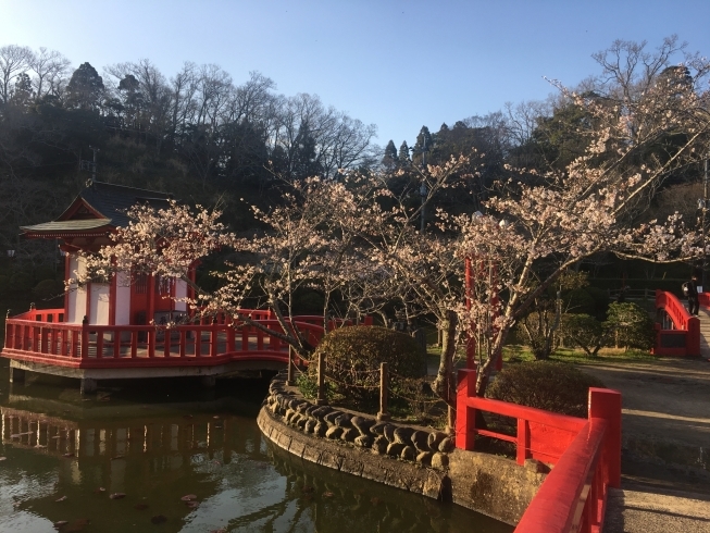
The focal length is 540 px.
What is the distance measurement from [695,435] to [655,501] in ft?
10.9

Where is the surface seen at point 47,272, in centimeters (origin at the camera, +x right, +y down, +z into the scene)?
(-1570, 31, 2731)

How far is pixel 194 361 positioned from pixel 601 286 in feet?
80.5

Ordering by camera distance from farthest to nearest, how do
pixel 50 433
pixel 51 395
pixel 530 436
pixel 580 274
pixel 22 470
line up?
pixel 580 274
pixel 51 395
pixel 50 433
pixel 22 470
pixel 530 436

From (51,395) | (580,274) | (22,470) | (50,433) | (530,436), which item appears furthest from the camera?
(580,274)

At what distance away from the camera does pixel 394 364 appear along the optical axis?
834 centimetres

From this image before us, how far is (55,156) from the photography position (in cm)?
3647

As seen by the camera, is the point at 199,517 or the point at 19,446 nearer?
the point at 199,517

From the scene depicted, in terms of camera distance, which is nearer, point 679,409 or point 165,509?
point 165,509

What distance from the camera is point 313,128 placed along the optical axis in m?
42.7

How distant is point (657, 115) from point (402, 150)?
26.7 ft

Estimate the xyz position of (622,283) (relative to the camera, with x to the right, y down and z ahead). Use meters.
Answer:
(13.97, 0.88, 27.95)

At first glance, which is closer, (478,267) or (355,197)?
(478,267)

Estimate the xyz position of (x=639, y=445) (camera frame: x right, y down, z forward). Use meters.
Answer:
(3.53, 2.21, 6.63)

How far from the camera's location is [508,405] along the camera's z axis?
228 inches

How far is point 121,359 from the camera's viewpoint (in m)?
11.6

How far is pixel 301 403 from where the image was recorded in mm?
8875

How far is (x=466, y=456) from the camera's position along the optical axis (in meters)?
6.45

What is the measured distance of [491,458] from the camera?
6.22 metres

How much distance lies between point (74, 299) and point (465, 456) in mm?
12603

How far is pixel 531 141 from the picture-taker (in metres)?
30.2

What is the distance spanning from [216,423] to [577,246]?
24.0 feet

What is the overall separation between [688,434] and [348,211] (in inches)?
250
